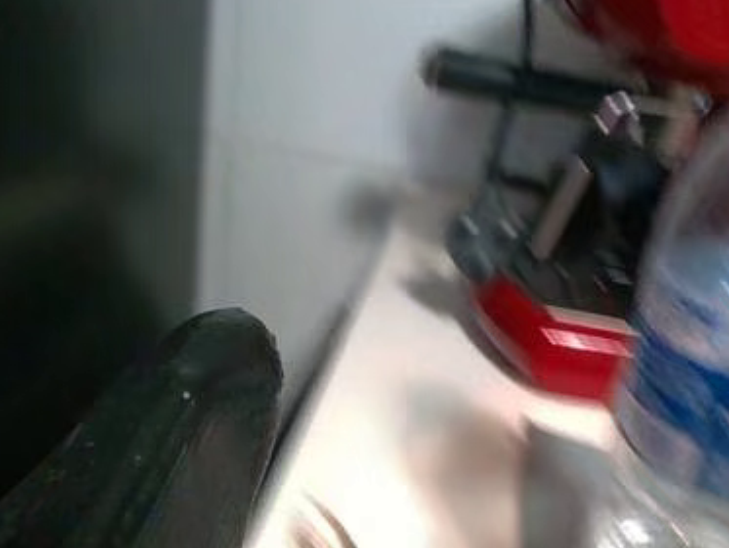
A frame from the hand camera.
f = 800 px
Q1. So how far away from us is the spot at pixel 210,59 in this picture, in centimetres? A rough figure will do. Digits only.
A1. 58

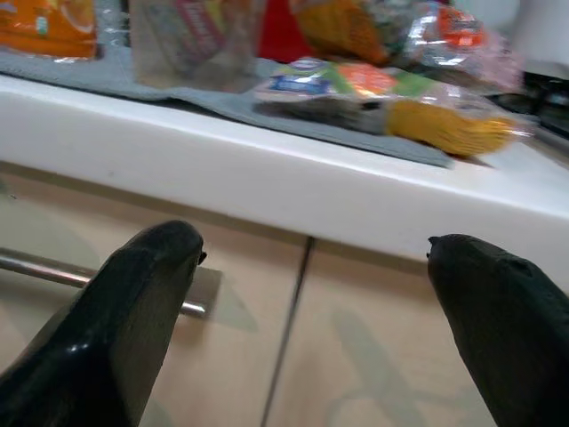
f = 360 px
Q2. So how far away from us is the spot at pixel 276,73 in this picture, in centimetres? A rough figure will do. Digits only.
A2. 19

